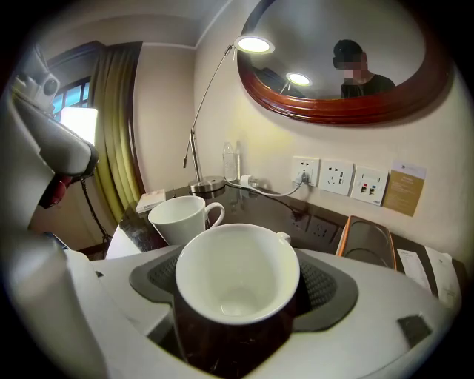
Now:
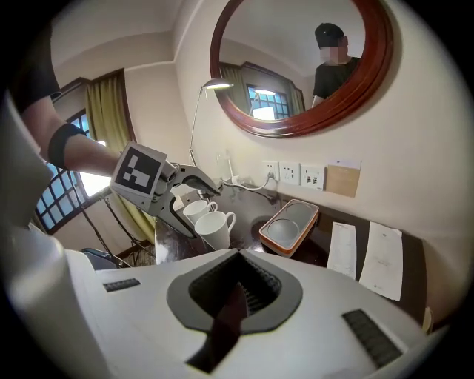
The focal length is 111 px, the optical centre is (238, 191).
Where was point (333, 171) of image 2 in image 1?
[396, 179]
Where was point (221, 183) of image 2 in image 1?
[223, 183]
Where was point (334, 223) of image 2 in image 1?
[398, 250]
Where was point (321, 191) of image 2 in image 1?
[378, 206]
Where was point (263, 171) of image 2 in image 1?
[293, 171]
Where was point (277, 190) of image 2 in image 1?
[308, 201]
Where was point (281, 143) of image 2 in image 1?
[327, 134]
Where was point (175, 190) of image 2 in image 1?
[164, 186]
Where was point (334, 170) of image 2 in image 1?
[397, 178]
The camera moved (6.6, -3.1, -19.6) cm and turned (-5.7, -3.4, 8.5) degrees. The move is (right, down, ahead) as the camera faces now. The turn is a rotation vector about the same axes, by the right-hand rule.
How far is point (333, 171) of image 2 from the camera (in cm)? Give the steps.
In image 1: (396, 179)
Lens distortion: too large to triangulate
Depth ≈ 28.6 cm
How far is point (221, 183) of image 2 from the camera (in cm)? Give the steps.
In image 1: (223, 183)
Lens distortion: small
Without the rotation = (223, 183) rotated by (5.7, 3.4, -8.5) degrees = (228, 174)
Parallax in y = 174 - 183 = -9 px, too small to triangulate
Depth ≈ 73.3 cm
